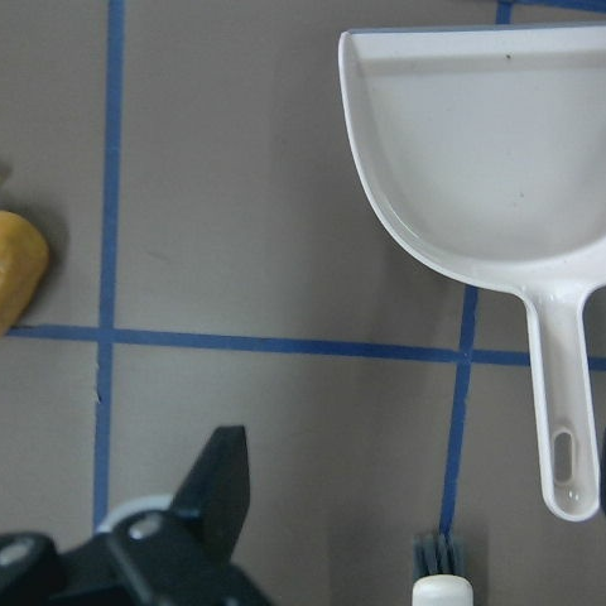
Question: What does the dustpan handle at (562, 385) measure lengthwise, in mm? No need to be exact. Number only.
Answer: 133

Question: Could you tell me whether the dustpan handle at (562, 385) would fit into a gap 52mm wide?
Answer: Yes.

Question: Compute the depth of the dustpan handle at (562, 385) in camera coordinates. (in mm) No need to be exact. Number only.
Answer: 337

